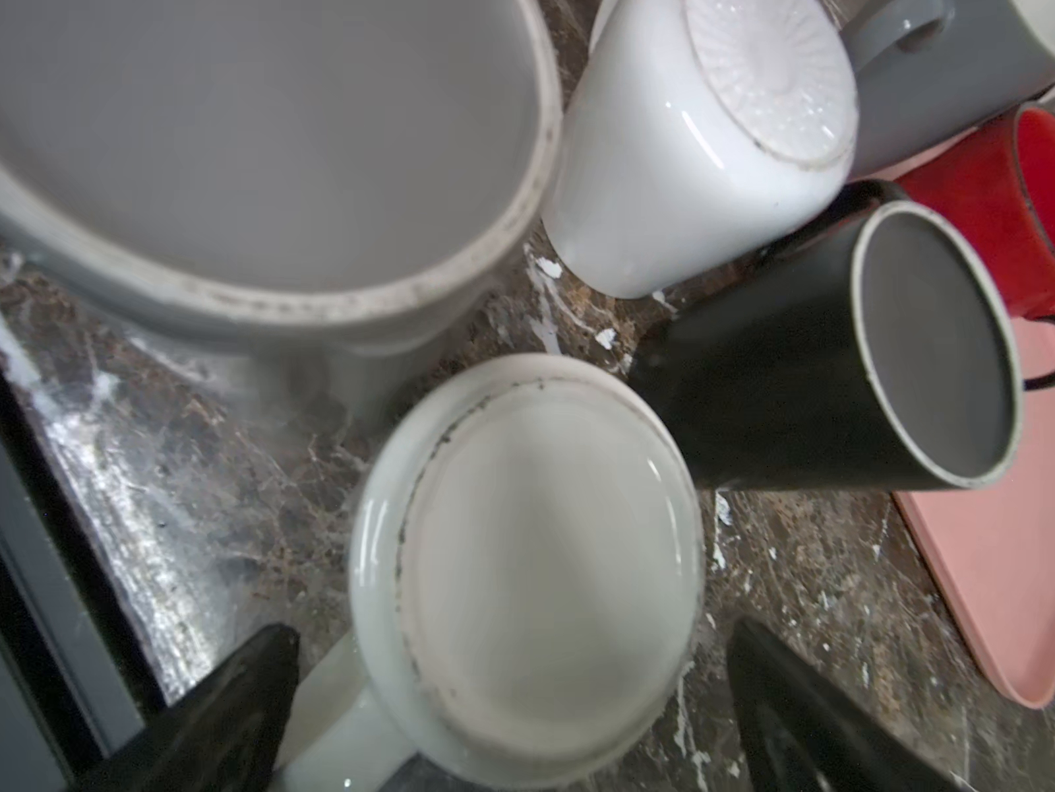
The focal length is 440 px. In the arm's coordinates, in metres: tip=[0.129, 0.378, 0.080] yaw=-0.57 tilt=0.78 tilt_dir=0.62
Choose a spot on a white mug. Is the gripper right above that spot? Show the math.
White mug: pixel (529, 569)
Where the gripper would land: (512, 646)
Gap right in the picture ≈ -0.002 m
Gap up in the picture ≈ 0.016 m
Picture right, in the arm's axes = (cos(yaw), sin(yaw)) = (cos(-0.57), sin(-0.57)) = (0.842, -0.540)
Picture up, in the arm's axes = (-sin(yaw), cos(yaw)) = (0.540, 0.842)
Move = gap right · picture right + gap up · picture up = -0.002 · (0.842, -0.540) + 0.016 · (0.540, 0.842) = (0.007, 0.015) m
Goal = tip + move = (0.129, 0.378) + (0.007, 0.015) = (0.136, 0.393) m
Distance to move = √(0.007² + 0.015²) = 0.017 m
Lined up (within 0.02 m)? 0.017 < 0.02, so yes
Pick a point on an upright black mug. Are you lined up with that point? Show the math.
Upright black mug: pixel (837, 342)
Where the gripper would land: (512, 646)
Gap right in the picture ≈ 0.081 m
Gap up in the picture ≈ 0.067 m
Picture right, in the arm's axes = (cos(yaw), sin(yaw)) = (cos(-0.57), sin(-0.57)) = (0.842, -0.540)
Picture up, in the arm's axes = (-sin(yaw), cos(yaw)) = (0.540, 0.842)
Move = gap right · picture right + gap up · picture up = 0.081 · (0.842, -0.540) + 0.067 · (0.540, 0.842) = (0.104, 0.013) m
Goal = tip + move = (0.129, 0.378) + (0.104, 0.013) = (0.233, 0.391) m
Distance to move = √(0.104² + 0.013²) = 0.105 m
Lined up (within 0.02 m)? 0.105 ≥ 0.02, so no
